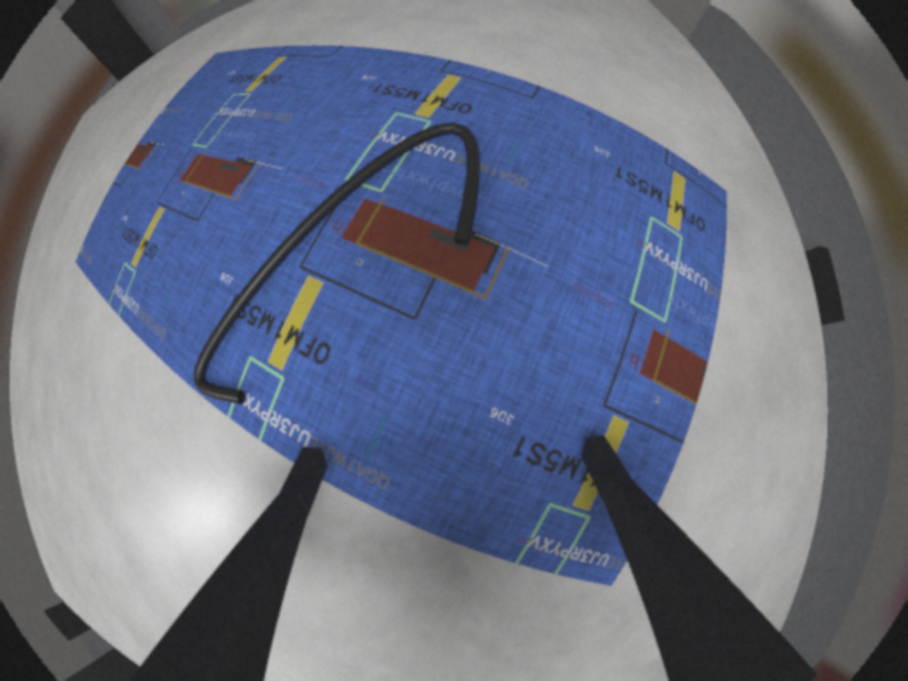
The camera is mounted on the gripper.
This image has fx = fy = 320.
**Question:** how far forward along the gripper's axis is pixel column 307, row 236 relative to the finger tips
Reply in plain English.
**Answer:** Counting only the direction the gripper points, pixel column 307, row 236 is ahead of the jaw tips by 2.1 in.

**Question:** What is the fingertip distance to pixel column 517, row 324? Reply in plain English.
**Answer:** The straight-line distance between the gripper tips and pixel column 517, row 324 is 2.4 in.

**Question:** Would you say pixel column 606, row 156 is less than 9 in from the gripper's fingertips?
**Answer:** Yes

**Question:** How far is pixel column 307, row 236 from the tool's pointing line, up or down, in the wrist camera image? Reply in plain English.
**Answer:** The TCP, moving up or down in the tool frame to center on pixel column 307, row 236, needs to go 3.3 in up.

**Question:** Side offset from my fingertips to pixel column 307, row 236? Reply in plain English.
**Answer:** The side offset from the fingertips to pixel column 307, row 236 works out to 2.7 in to the left.

